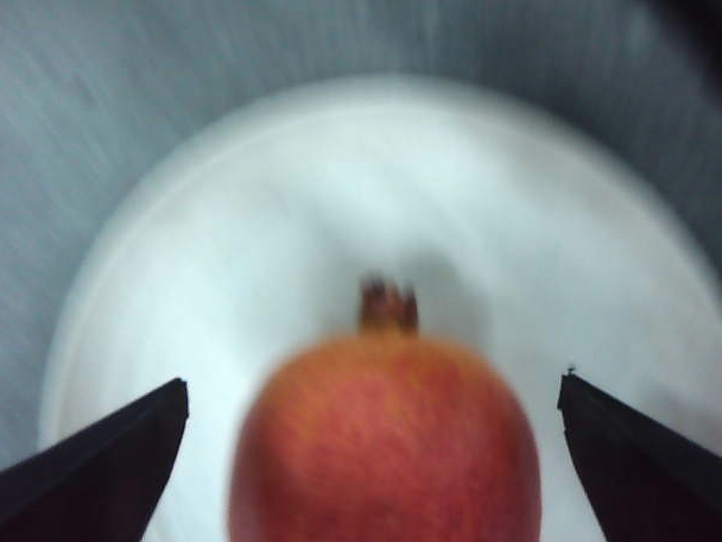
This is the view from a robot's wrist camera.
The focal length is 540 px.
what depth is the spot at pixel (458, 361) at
12.2 centimeters
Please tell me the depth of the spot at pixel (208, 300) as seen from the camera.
18.3 centimeters
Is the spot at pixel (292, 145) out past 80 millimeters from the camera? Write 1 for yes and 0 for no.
1
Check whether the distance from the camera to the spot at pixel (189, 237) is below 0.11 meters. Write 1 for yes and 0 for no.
0
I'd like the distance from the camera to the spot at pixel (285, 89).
18.2 centimeters
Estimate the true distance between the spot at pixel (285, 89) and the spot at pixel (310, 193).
3.7 centimeters
